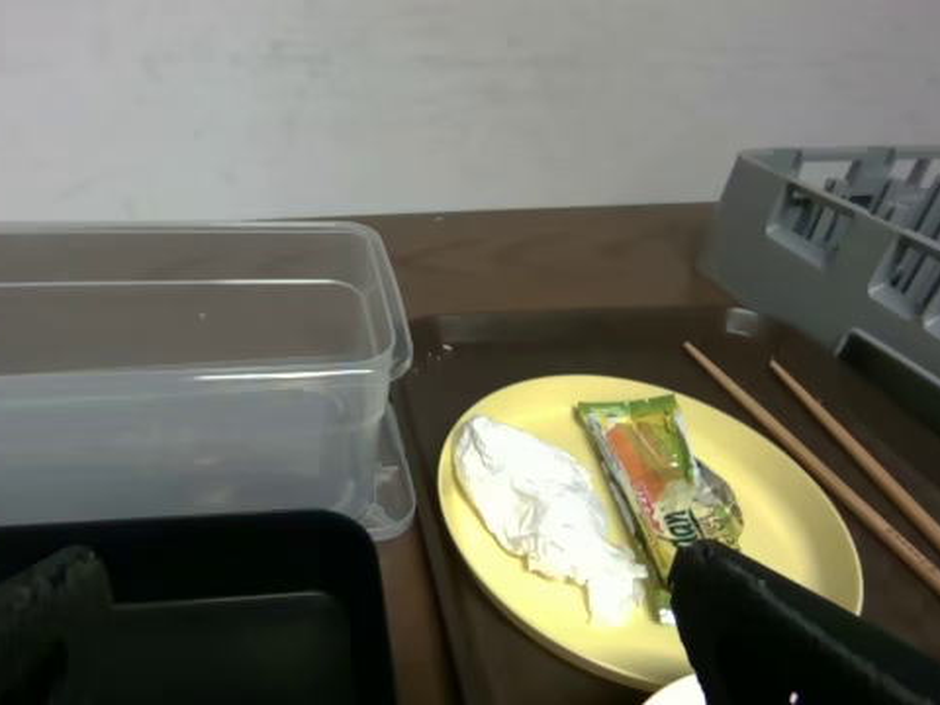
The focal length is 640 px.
Prompt: How far am I from the plate near (798, 539), measured at the fingertips, in mm? Answer in JSON.
Response: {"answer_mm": 281}

Prompt: can u tell if the snack wrapper near (676, 500) is left or right of gripper
Answer in JSON.
Response: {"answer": "right"}

